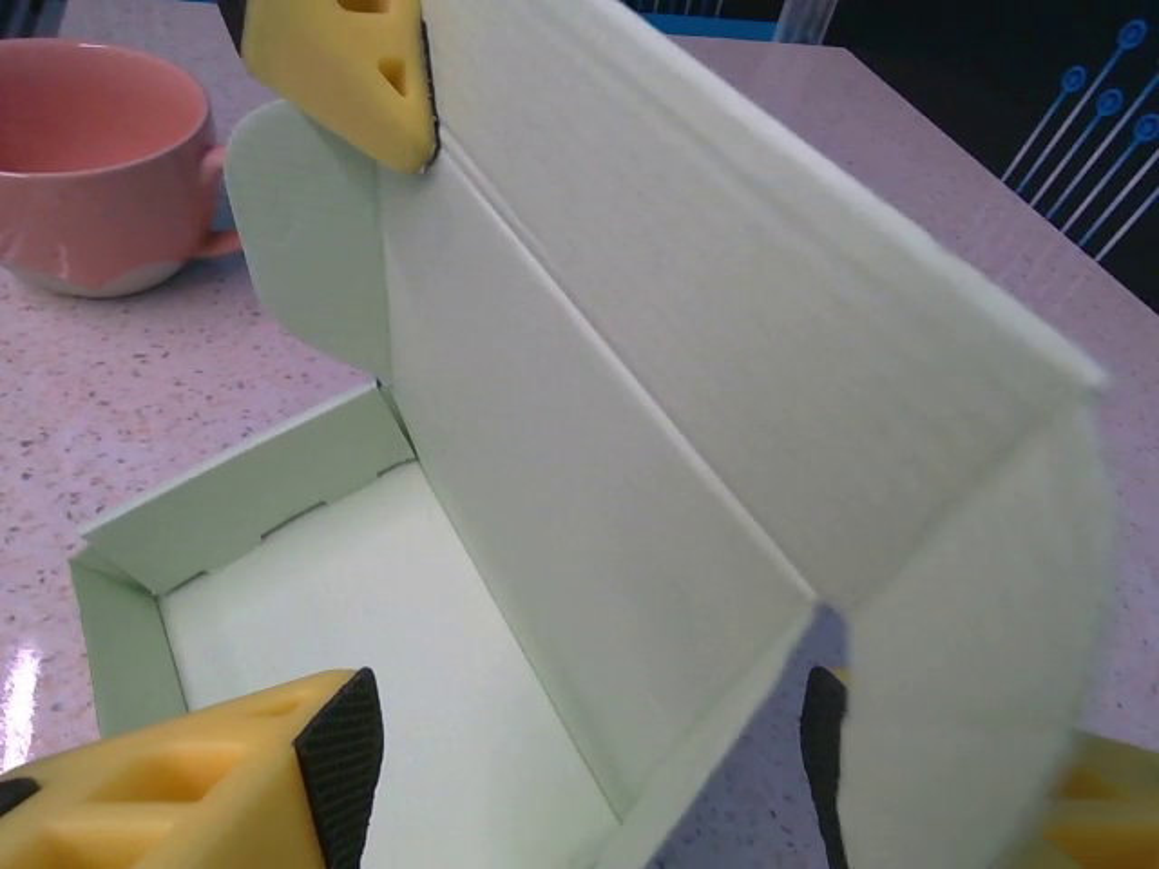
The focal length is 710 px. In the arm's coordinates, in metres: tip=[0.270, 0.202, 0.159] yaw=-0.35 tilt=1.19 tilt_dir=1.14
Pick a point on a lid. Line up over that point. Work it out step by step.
Lid: pixel (725, 326)
Where the gripper would land: below the image
Error right in the image: about 0.007 m
Error up in the image: about 0.026 m
Image right, in the arm's axes = (cos(yaw), sin(yaw)) = (cos(-0.35), sin(-0.35)) = (0.939, -0.343)
Image up, in the arm's axes = (-sin(yaw), cos(yaw)) = (0.343, 0.939)
Move = error right * image right + error up * image up = 0.007 * (0.939, -0.343) + 0.026 * (0.343, 0.939) = (0.015, 0.022) m
New position = tip + move = (0.270, 0.202) + (0.015, 0.022) = (0.285, 0.224) m
Length of the move = sqrt(0.015^2 + 0.022^2) = 0.027 m
Lined up to begin with (within 0.02 m)? 0.027 >= 0.02, so no
